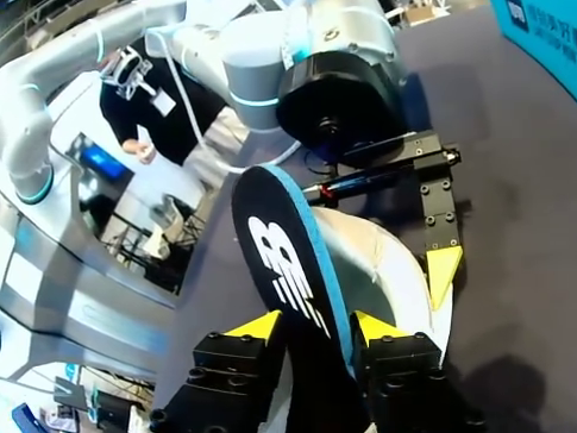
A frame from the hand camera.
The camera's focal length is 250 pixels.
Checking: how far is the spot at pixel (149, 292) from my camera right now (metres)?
Around 0.692 m.
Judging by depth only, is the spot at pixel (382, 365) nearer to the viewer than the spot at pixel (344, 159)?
yes
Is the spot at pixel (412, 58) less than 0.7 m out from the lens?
yes
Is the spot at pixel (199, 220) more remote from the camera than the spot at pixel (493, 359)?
yes
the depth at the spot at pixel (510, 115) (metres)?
0.165 m, roughly.
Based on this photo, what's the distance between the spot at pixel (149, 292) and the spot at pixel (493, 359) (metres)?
About 0.843 m.
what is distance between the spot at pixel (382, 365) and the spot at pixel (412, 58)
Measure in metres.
~0.476 m
